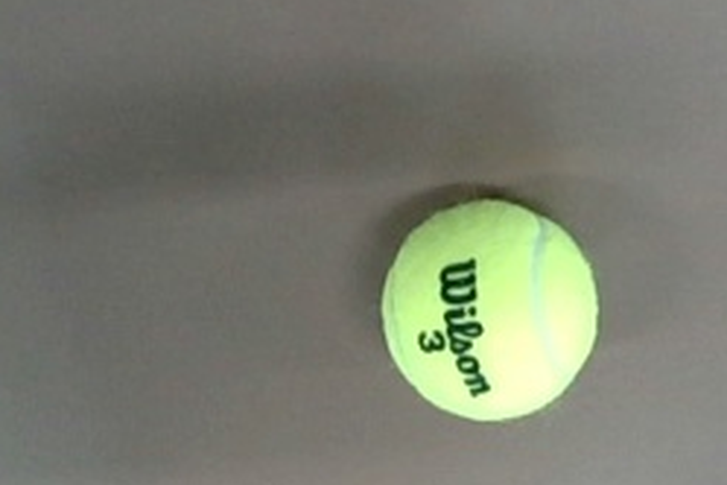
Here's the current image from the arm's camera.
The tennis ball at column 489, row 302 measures 6.4 cm across.
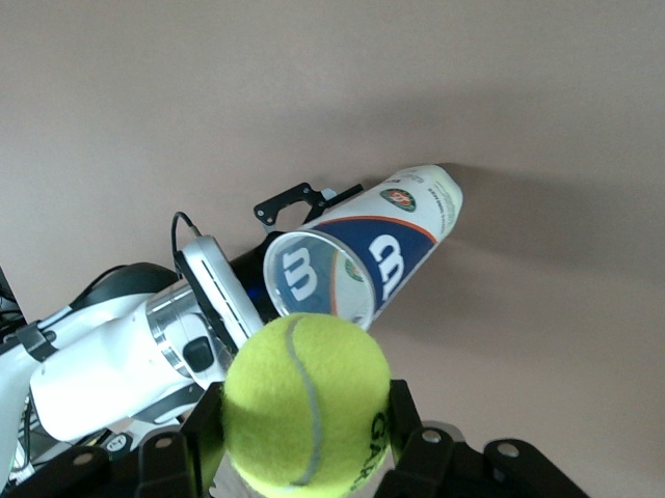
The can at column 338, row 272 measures 6.9 cm across.
